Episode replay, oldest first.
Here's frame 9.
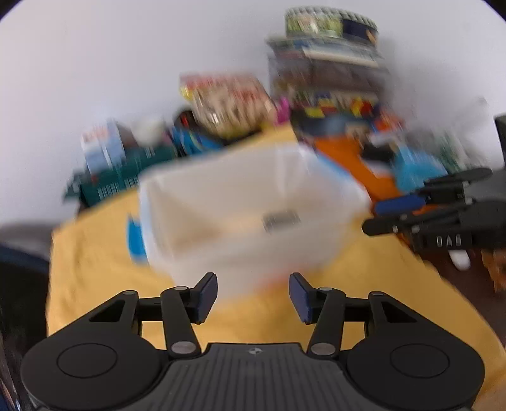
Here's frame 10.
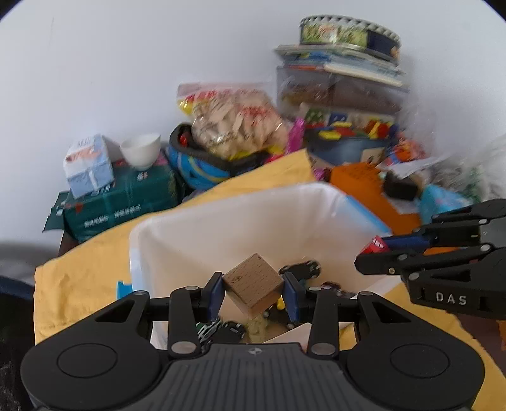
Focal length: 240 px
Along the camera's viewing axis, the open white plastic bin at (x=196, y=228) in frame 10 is 275 mm out.
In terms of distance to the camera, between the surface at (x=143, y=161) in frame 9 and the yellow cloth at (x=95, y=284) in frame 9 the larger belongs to the surface at (x=143, y=161) in frame 9.
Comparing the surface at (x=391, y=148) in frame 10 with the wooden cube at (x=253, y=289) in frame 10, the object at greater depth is the surface at (x=391, y=148) in frame 10.
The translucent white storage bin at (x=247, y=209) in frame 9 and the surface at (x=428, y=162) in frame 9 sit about 354 mm from each other.
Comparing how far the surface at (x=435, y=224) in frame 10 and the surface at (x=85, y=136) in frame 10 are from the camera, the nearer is the surface at (x=435, y=224) in frame 10.
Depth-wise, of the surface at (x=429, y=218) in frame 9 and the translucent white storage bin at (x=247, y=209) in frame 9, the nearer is the surface at (x=429, y=218) in frame 9.
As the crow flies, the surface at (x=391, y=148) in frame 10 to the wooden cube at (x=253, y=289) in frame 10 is 567 mm.
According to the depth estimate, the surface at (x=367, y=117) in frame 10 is 517 mm from the camera.
